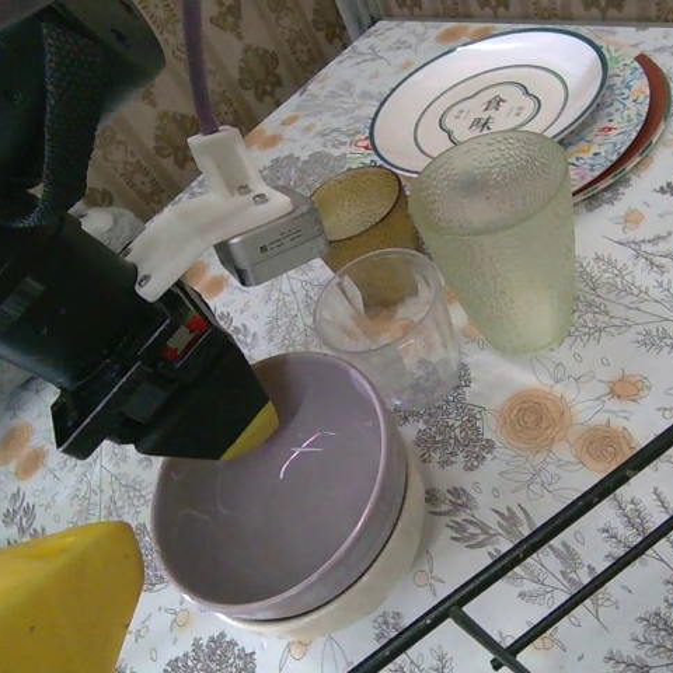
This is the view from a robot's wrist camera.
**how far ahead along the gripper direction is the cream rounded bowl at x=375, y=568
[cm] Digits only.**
9.1

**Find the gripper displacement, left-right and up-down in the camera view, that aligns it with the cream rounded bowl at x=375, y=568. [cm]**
1.3 to the left, 10.7 down

